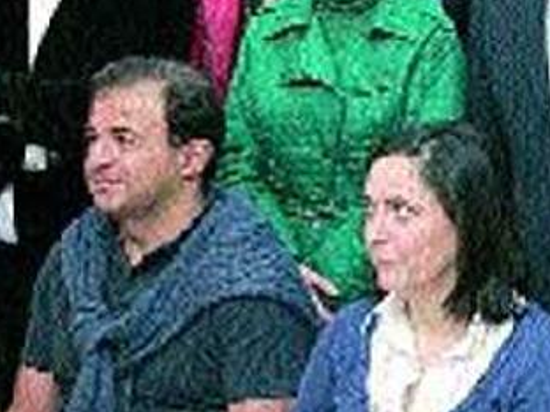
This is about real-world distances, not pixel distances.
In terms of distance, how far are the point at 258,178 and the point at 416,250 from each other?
2.33ft

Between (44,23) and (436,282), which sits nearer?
(436,282)

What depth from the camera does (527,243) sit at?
3.56m

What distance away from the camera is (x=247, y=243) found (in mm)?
3405

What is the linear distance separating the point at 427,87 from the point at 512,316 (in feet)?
1.96

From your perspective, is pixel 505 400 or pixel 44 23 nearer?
pixel 505 400

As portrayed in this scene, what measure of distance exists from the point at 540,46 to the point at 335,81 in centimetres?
32

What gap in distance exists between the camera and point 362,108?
3570 millimetres

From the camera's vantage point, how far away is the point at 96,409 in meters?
3.44

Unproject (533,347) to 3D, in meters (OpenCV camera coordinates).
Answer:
(0.34, 0.19, 3.04)

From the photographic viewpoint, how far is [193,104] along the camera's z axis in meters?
3.43

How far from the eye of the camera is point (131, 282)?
3486 millimetres

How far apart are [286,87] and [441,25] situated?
0.26 metres

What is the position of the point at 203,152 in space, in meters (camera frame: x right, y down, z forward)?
(-0.11, -0.08, 3.45)

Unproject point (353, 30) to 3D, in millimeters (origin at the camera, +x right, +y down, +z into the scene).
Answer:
(122, -274, 3608)

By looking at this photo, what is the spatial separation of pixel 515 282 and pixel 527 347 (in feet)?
0.37

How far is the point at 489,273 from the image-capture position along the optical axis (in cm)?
309

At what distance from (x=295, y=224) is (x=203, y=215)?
0.87 ft

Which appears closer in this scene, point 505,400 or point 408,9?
point 505,400

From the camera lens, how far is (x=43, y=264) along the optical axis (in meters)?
3.74

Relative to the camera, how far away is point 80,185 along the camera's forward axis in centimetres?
388
